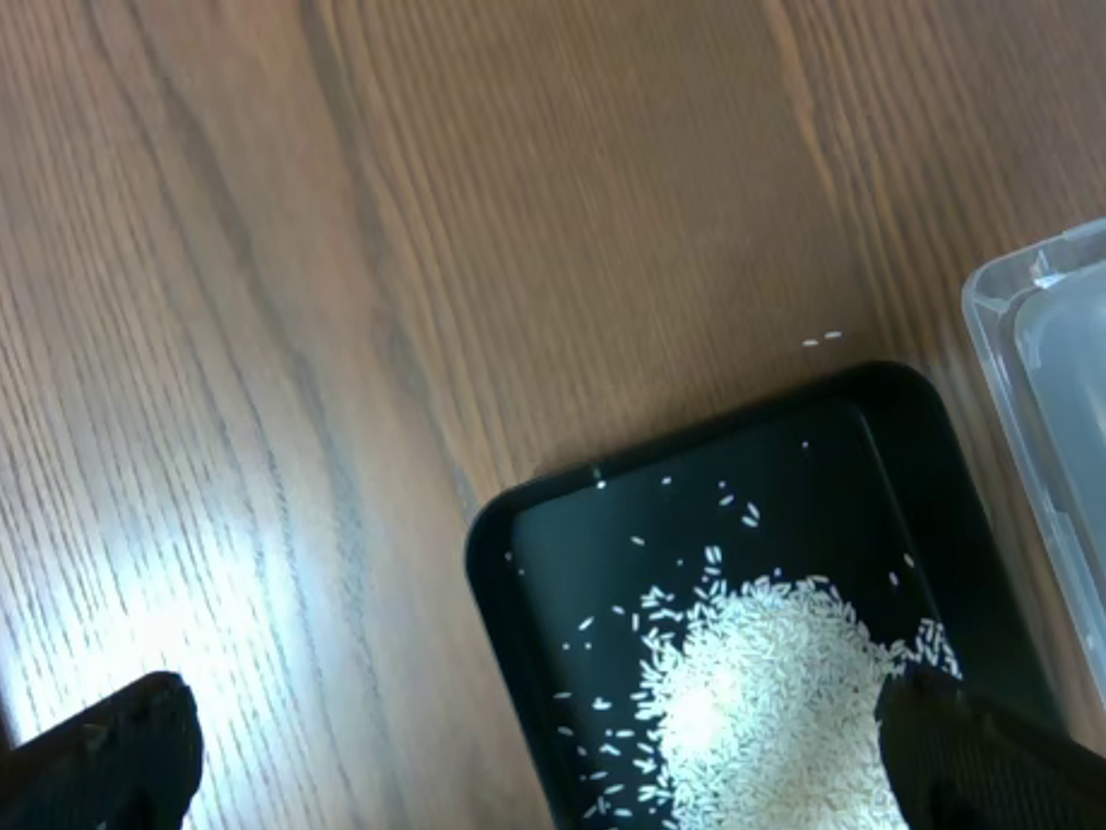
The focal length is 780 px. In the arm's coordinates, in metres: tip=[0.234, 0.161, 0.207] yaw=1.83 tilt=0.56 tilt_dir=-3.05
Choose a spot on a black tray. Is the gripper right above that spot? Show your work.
Black tray: pixel (835, 455)
Spot straight below the gripper: (472, 570)
Offset right in the picture ≈ 0.148 m
Offset up in the picture ≈ 0.048 m
Picture right, in the arm's axes = (cos(yaw), sin(yaw)) = (cos(1.83), sin(1.83)) = (-0.256, 0.967)
Picture up, in the arm's axes = (-sin(yaw), cos(yaw)) = (-0.967, -0.256)
Move = offset right * picture right + offset up * picture up = 0.148 * (-0.256, 0.967) + 0.048 * (-0.967, -0.256) = (-0.084, 0.131) m
New position = tip + move = (0.234, 0.161) + (-0.084, 0.131) = (0.150, 0.292) m
Length of the move = sqrt((-0.084)^2 + 0.131^2) = 0.156 m
Lined up (within 0.02 m)? 0.156 >= 0.02, so no
